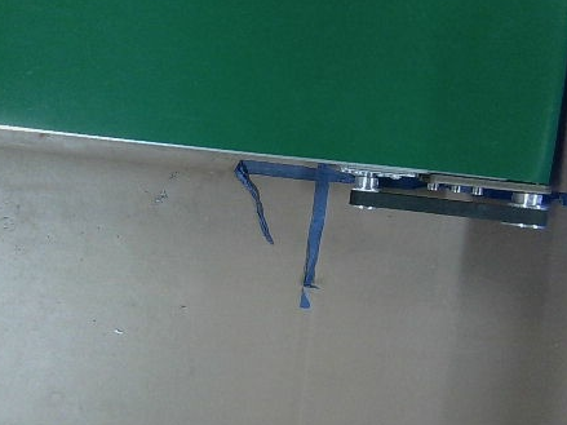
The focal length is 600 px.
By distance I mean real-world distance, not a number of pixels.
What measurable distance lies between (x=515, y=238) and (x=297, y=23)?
0.762ft

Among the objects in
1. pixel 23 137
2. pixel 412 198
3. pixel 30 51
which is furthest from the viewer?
pixel 23 137

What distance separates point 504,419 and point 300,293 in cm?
19.0

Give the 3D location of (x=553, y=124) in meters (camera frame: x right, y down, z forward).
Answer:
(0.169, -0.055, 0.389)

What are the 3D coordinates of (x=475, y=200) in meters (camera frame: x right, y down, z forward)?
(0.126, -0.007, 0.401)

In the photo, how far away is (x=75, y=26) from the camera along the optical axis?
0.364 m

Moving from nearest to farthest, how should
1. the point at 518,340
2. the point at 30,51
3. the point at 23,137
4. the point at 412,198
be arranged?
the point at 30,51 → the point at 412,198 → the point at 23,137 → the point at 518,340

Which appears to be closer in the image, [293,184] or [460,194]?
[460,194]

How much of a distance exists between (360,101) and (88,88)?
0.549 ft

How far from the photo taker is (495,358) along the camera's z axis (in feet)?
1.535

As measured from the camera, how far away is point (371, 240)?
1.494 feet

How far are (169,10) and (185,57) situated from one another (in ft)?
0.095

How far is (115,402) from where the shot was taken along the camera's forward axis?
0.451 m

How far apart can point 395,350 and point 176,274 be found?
0.178 metres

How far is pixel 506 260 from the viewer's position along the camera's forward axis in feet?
1.520

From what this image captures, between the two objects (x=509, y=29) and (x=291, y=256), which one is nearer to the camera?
(x=509, y=29)

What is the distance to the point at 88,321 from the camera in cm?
44.6

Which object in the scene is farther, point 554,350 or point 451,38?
point 554,350

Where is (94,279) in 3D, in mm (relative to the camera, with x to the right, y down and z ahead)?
(-142, 50, 444)

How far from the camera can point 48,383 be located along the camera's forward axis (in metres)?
0.447

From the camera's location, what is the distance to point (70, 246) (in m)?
0.441

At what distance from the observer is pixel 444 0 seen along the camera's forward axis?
37.8cm

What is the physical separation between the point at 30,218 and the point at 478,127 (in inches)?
12.54
